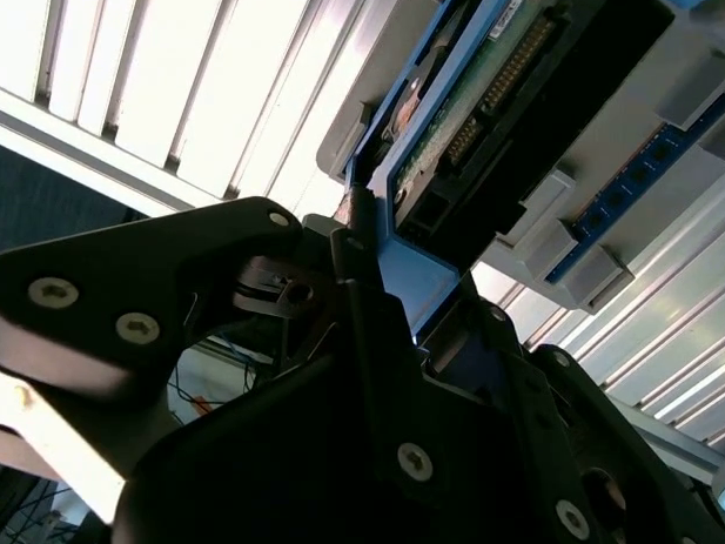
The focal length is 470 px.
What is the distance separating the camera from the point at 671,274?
12.16 inches

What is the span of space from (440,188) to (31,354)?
0.09 m

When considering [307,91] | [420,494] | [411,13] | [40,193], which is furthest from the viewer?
[40,193]

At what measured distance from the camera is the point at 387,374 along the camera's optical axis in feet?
0.25

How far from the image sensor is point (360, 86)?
0.824 ft

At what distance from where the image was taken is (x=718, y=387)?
0.36 m

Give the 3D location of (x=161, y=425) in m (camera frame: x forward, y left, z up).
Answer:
(0.069, 0.030, -0.023)

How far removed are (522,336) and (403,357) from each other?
0.28 meters

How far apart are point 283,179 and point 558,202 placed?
16.5 centimetres

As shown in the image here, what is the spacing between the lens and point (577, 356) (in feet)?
1.15

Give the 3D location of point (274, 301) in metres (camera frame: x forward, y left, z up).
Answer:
(0.107, 0.020, -0.007)

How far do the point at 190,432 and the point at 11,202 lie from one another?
149.0cm

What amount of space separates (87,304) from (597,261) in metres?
0.29

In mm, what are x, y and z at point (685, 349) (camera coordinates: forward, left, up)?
(343, -241, -58)

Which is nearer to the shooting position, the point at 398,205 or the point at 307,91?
the point at 398,205

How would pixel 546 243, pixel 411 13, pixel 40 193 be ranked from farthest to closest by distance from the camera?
1. pixel 40 193
2. pixel 546 243
3. pixel 411 13

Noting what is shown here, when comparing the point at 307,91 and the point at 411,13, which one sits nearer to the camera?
the point at 411,13

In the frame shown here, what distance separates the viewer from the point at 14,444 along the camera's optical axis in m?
0.07

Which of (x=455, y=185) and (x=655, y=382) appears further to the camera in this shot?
(x=655, y=382)

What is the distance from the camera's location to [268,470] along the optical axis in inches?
2.40

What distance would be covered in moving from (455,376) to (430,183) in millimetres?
48

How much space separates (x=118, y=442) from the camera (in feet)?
0.21

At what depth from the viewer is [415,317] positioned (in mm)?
134
